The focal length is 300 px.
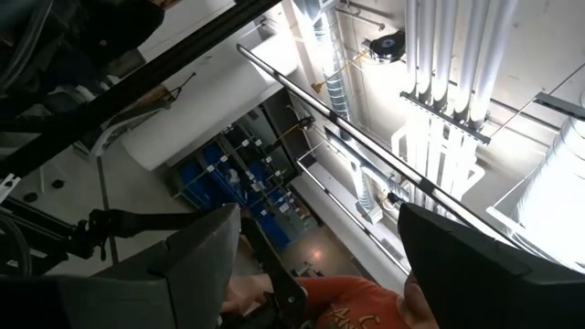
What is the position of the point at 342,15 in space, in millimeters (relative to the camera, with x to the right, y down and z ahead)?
(426, -1343, 2608)

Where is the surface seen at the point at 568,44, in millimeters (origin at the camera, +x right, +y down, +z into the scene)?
(1282, -577, 1373)

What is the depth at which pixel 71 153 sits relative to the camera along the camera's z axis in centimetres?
257.0

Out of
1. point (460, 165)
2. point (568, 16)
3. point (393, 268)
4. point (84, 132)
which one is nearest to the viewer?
point (84, 132)

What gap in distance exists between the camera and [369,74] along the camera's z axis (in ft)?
8.88

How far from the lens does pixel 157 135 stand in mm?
3176

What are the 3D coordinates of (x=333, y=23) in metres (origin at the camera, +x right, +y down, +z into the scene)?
(0.335, -1.240, 2.534)

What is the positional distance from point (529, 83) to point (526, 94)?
7.8 cm

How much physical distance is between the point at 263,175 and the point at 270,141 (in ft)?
1.50

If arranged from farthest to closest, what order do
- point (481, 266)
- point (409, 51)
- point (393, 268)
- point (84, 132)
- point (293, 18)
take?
point (393, 268) → point (293, 18) → point (409, 51) → point (84, 132) → point (481, 266)

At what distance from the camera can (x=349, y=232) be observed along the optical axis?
4137mm

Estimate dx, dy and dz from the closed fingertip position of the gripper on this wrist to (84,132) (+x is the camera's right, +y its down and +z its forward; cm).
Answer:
(-37.6, -7.9, 40.1)

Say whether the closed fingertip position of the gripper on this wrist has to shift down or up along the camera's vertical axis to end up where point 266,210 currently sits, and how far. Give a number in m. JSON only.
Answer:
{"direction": "down", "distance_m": 0.553}

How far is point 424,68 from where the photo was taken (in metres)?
1.77

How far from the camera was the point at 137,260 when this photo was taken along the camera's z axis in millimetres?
66

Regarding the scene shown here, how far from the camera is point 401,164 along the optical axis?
211.3 cm

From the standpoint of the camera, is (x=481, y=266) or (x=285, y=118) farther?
(x=285, y=118)

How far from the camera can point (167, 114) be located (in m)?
3.15

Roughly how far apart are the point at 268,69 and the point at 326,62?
0.61 m

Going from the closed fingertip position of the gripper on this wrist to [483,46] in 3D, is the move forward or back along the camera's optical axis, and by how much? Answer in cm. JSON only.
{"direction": "forward", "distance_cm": 130.7}

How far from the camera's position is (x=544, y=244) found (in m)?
1.85

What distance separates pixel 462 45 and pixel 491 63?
23.1cm

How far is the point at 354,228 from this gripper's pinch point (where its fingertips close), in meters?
4.21

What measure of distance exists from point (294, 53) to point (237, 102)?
2.766ft

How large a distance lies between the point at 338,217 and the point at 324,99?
1.77 metres

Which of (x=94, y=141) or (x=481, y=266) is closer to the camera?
(x=481, y=266)
